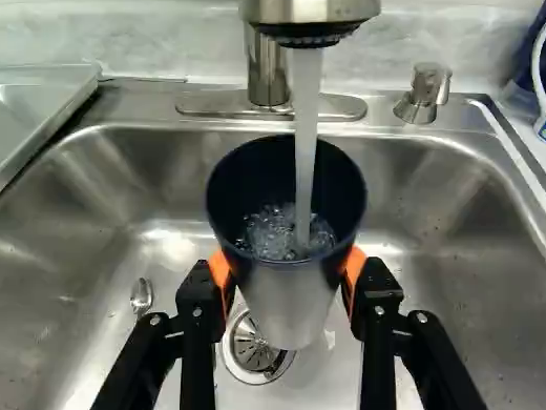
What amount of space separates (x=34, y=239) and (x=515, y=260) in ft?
1.72

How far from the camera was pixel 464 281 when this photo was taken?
1.007 feet

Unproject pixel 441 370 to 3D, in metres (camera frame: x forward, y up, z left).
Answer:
(0.092, -0.064, -0.065)

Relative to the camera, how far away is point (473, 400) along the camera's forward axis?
3.20 inches

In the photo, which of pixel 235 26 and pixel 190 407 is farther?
pixel 235 26

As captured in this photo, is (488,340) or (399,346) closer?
(399,346)

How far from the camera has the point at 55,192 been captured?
1.045ft

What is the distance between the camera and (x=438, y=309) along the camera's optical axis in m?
0.34

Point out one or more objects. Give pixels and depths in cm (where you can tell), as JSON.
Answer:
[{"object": "drain", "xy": [256, 347], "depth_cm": 37.2}, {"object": "sink", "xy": [465, 298], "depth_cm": 30.0}, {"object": "spoon", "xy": [141, 295], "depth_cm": 40.5}, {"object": "cup", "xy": [291, 302]}]

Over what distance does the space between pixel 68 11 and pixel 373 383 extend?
0.54 metres

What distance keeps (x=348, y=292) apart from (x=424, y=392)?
5.7 centimetres

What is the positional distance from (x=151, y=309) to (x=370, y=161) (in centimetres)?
39.7

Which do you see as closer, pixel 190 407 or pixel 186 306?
pixel 190 407

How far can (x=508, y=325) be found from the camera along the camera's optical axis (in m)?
0.23

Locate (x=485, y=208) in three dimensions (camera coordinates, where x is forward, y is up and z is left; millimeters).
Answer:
(273, -5, -246)

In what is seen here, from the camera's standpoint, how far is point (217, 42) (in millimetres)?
364

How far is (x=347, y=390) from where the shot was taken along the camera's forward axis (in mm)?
331

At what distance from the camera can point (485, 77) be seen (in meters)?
0.35
